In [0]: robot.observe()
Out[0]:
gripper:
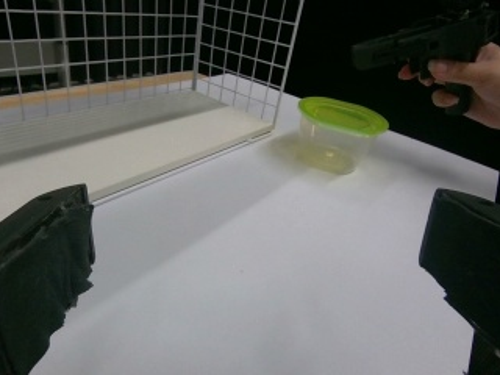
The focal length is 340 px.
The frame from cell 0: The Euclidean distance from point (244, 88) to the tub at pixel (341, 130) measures 319 millimeters.
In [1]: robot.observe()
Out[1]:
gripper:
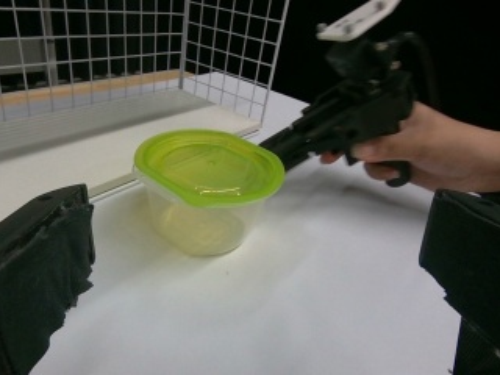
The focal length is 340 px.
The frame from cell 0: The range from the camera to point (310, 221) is 315 millimeters.
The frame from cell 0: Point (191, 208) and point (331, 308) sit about 139 millimeters from each other.
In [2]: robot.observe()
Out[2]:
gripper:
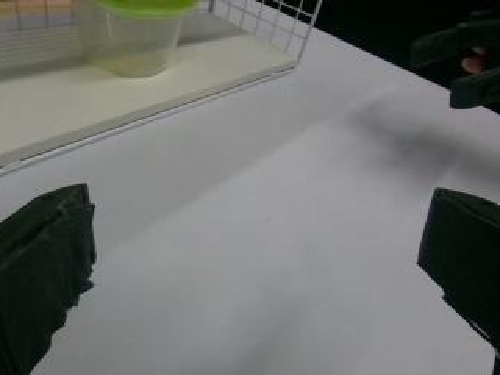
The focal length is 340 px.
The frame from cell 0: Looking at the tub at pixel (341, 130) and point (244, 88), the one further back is point (244, 88).
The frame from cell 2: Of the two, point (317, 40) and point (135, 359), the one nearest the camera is point (135, 359).
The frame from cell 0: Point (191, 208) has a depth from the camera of 295 millimeters.
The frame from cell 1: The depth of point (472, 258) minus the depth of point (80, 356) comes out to -90 millimeters.
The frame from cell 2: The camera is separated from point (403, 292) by 211 millimeters.
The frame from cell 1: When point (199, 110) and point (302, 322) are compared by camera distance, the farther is point (199, 110).
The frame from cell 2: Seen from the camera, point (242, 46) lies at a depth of 406 millimeters.
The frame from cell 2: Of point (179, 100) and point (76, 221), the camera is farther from point (179, 100).
